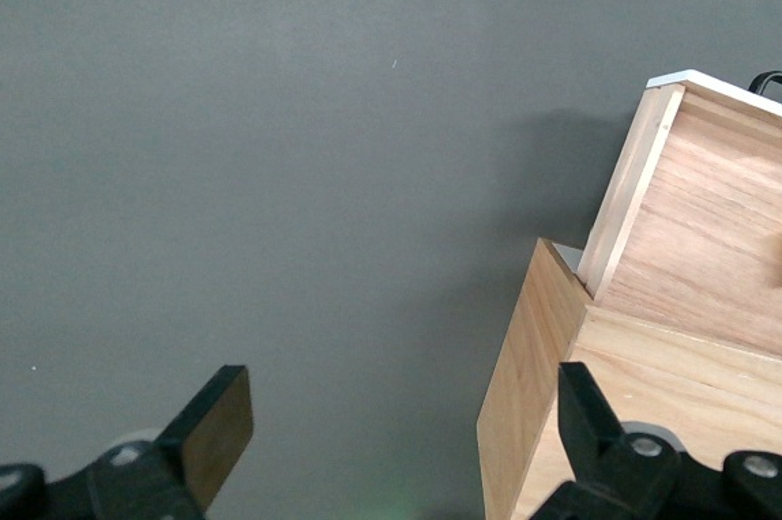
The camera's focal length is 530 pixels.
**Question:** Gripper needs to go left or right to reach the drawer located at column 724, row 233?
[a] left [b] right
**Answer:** [b] right

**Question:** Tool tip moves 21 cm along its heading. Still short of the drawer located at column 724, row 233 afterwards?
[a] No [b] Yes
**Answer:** [b] Yes

